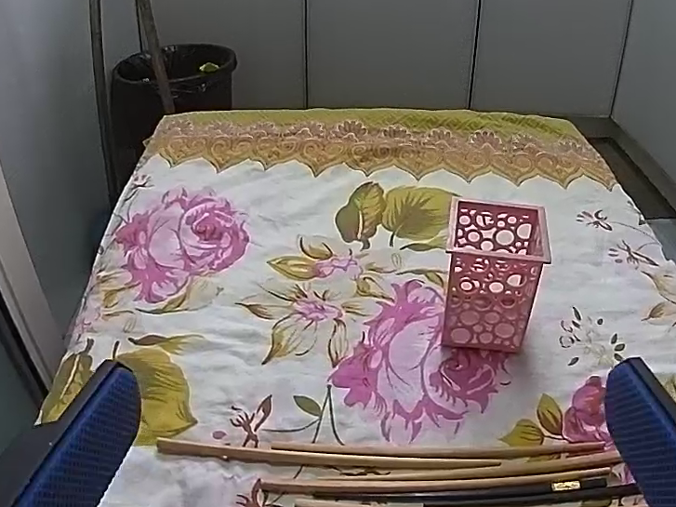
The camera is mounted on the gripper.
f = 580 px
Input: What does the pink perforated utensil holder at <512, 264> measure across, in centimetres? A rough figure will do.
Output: Best guess: 7 centimetres.
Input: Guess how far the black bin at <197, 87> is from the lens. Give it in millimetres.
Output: Estimated at 1011 millimetres.
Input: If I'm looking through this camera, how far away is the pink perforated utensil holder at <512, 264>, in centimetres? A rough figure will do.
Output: 41 centimetres, roughly.
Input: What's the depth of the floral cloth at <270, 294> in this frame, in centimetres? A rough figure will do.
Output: Depth: 51 centimetres.
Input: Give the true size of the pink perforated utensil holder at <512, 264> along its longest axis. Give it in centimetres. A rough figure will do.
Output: I'd guess 12 centimetres.
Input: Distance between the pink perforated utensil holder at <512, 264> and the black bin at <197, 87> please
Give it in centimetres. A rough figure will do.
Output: Best guess: 78 centimetres.
